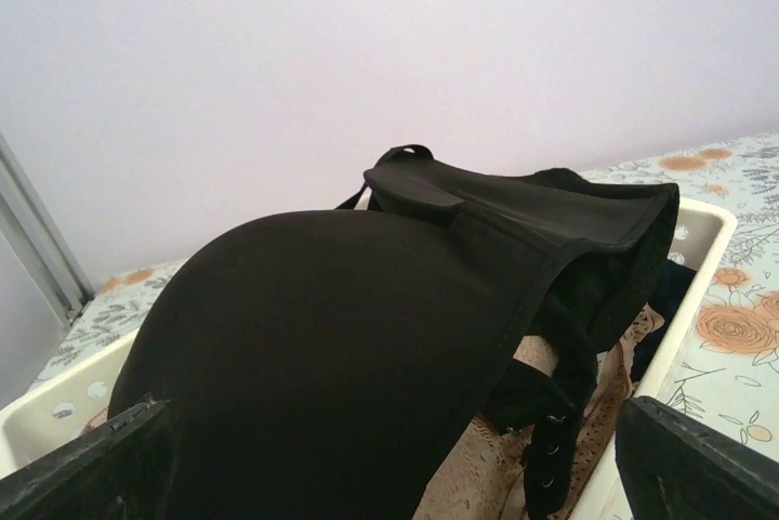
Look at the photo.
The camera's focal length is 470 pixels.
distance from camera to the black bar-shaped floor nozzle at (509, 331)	Not in this picture.
left or right from the jaws to the black padded garment at (357, 325)	Left.
